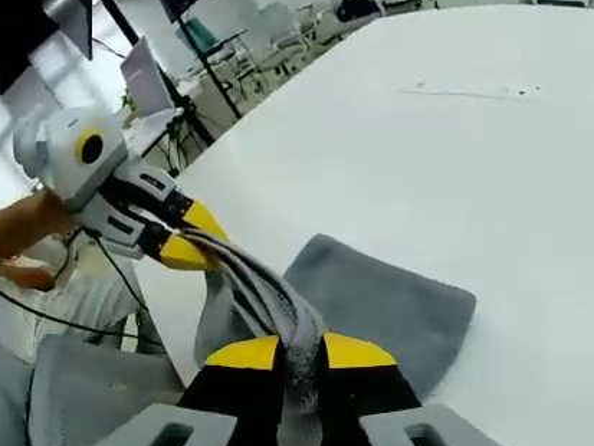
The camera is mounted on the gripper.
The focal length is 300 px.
Looking through the camera, point (179, 180) is about 749 millimeters away.
In the real scene, point (335, 282) and point (459, 49) are separated by 585 millimeters, point to point.
From the viewpoint of this photo, point (335, 282) is 299 millimeters away.
With point (164, 410) set to zero depth, point (173, 238) sits at 168 millimeters.
The depth of point (180, 29) is 1570 millimeters.
Depth-wise, point (459, 49) exceeds point (190, 245) by 296 millimeters.
